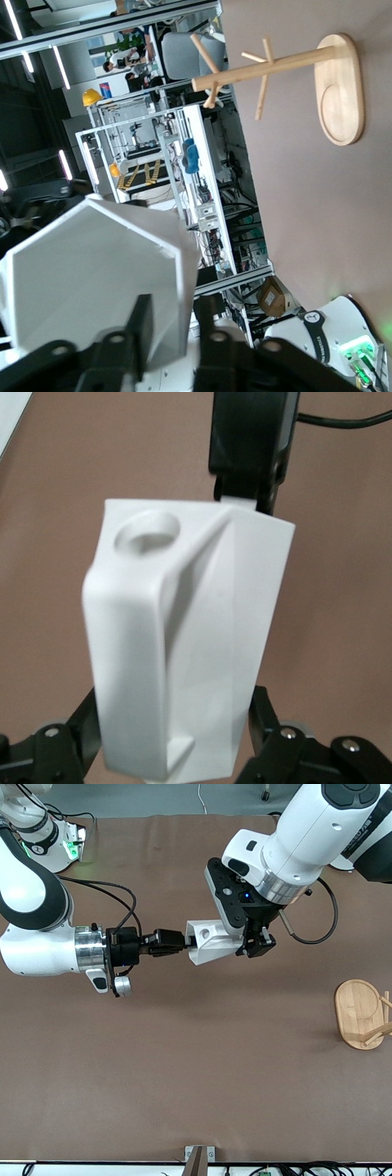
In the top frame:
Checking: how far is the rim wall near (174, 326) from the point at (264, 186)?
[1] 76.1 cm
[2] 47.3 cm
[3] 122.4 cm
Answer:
3
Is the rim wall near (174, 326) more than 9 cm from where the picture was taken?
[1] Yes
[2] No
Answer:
1
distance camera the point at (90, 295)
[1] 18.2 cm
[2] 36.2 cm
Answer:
1
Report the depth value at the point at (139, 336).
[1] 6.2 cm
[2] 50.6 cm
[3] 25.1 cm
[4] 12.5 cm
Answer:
4
